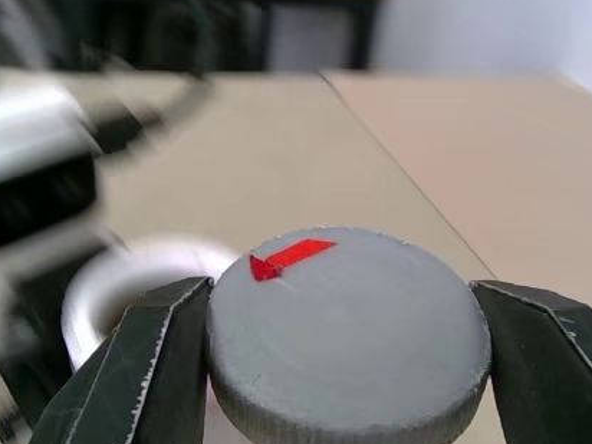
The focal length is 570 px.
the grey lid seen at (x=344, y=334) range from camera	9.2 cm
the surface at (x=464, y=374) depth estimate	8.5 cm
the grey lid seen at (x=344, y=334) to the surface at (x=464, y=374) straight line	2.0 cm
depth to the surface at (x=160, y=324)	7.9 cm
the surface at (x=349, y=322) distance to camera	9.4 cm
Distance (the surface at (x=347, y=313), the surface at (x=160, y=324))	3.3 cm
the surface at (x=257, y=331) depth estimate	9.2 cm
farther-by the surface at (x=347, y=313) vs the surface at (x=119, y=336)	2.0 cm
